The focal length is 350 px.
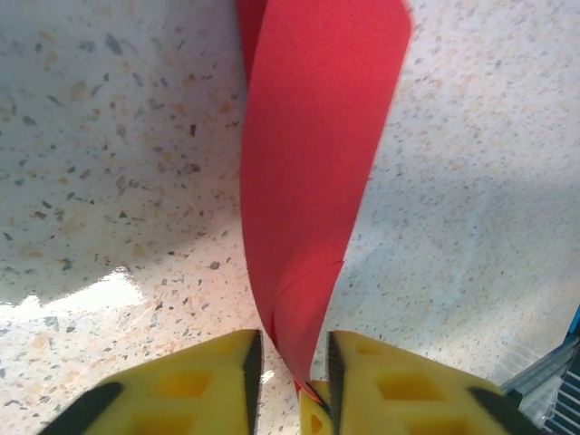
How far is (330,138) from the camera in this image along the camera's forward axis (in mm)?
133

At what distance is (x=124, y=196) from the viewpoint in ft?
0.336

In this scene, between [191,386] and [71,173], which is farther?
[71,173]

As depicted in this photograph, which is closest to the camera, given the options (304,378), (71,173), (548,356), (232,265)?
(71,173)

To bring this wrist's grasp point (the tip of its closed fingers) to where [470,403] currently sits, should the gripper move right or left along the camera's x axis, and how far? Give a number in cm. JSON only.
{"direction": "right", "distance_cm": 2.8}

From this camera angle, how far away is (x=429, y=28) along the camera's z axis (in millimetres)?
151

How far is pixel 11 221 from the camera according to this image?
0.089 meters

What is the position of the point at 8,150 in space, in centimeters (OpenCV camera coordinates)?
(-6.8, -1.6, 8.4)

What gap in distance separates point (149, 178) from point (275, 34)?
59 millimetres

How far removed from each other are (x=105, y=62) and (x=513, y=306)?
37.0 cm

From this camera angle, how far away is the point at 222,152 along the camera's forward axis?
11.5 centimetres

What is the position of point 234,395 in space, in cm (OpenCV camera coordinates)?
(-1.0, 3.2, 6.4)

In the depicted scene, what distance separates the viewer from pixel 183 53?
9.9 centimetres

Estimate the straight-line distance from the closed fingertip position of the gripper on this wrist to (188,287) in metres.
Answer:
0.049

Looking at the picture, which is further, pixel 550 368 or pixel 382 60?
pixel 550 368

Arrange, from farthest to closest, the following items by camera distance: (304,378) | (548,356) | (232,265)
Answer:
(548,356), (304,378), (232,265)

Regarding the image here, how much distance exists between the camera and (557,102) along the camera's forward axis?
244mm

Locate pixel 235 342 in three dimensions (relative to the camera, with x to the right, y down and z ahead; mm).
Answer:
(-12, 29, 80)

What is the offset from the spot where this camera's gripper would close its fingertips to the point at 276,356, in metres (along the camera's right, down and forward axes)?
(-0.007, 0.030, 0.069)

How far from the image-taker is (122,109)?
0.095m

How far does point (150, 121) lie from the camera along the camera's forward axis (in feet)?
0.328

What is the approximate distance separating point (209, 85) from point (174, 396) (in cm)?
8.4

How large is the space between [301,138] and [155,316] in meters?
0.080

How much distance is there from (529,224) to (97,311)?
312 mm

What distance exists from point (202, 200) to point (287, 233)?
3.6 cm

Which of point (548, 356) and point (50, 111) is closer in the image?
point (50, 111)

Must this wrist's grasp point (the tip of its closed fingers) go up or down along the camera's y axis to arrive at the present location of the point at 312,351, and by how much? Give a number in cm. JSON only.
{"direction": "down", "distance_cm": 2.9}
